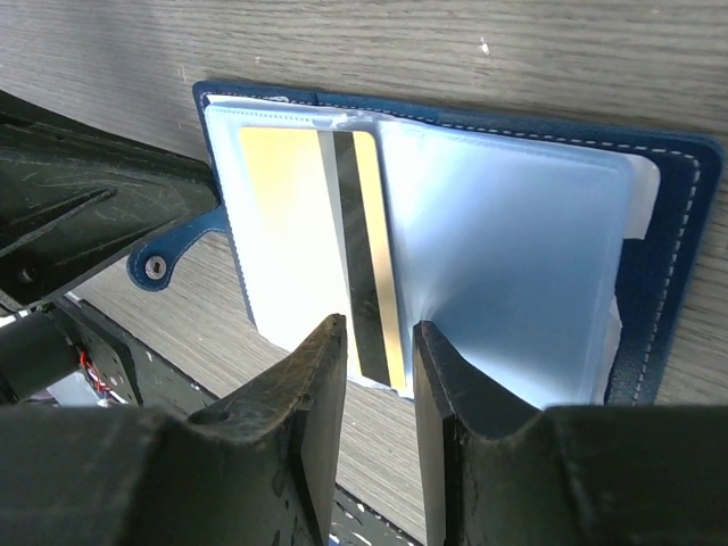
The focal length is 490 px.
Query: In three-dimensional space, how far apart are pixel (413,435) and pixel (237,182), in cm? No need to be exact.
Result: 12
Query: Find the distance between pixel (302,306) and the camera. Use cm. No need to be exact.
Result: 18
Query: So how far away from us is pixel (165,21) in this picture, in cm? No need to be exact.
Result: 18
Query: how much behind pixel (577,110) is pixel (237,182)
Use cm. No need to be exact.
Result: 8
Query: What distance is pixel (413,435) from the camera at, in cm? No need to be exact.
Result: 19
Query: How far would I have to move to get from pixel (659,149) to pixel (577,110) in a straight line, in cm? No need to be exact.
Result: 2
